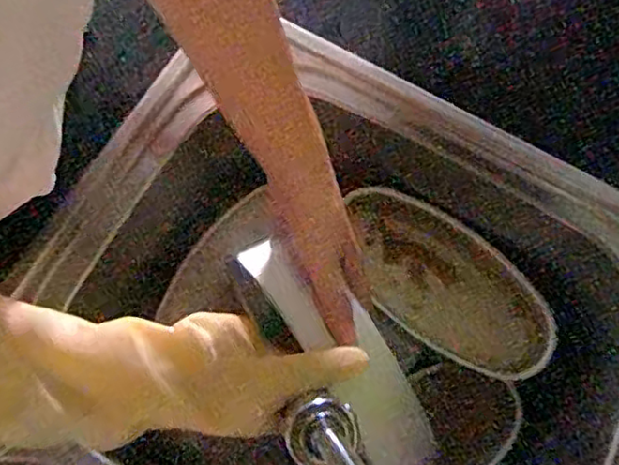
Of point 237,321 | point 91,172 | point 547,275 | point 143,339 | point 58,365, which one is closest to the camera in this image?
point 58,365

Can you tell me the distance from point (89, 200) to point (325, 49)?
22.1 cm

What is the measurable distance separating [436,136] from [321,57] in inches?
4.53

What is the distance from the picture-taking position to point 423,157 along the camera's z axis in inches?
21.81

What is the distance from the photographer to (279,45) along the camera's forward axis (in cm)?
42.2

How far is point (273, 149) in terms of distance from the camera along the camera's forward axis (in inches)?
17.63

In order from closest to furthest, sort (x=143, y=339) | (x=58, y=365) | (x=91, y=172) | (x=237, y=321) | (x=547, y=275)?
1. (x=58, y=365)
2. (x=143, y=339)
3. (x=237, y=321)
4. (x=91, y=172)
5. (x=547, y=275)

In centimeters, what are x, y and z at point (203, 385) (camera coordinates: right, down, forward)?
(-6.4, 9.3, 39.2)

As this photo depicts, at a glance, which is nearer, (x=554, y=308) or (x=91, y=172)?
(x=91, y=172)

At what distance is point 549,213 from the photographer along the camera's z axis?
0.513m

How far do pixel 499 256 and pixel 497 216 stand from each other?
0.047 metres

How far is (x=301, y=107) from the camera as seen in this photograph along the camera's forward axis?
0.437 m

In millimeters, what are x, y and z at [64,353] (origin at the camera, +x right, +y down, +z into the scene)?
(-136, 67, 356)

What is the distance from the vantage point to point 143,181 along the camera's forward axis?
19.47 inches

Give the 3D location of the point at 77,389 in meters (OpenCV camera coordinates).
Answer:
(-0.127, 0.086, 0.352)

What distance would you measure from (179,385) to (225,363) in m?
0.034

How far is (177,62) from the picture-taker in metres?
0.501

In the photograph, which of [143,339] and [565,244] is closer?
[143,339]

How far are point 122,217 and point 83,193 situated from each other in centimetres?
3.4

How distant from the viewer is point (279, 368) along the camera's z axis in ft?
1.376

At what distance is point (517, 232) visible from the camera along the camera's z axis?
1.798ft

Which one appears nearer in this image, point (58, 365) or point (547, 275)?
point (58, 365)

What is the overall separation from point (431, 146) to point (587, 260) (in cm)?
15.3
